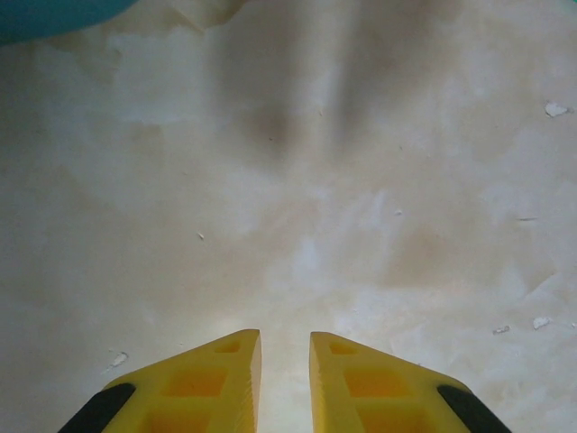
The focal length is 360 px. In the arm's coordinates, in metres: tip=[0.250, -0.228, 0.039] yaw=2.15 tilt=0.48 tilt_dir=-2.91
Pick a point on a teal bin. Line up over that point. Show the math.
Teal bin: pixel (27, 20)
Spot straight below the gripper: (271, 319)
Offset right in the picture: about -0.067 m
Offset up in the picture: about 0.086 m
Picture right, in the arm's axes = (cos(yaw), sin(yaw)) = (cos(2.15), sin(2.15)) = (-0.547, 0.837)
Picture up, in the arm's axes = (-sin(yaw), cos(yaw)) = (-0.837, -0.547)
Move = offset right * picture right + offset up * picture up = -0.067 * (-0.547, 0.837) + 0.086 * (-0.837, -0.547) = (-0.035, -0.103) m
Goal = tip + move = (0.250, -0.228) + (-0.035, -0.103) = (0.215, -0.331) m
Distance to move = sqrt((-0.035)^2 + (-0.103)^2) = 0.109 m
Lined up before moving (within 0.02 m)? 0.109 >= 0.02, so no
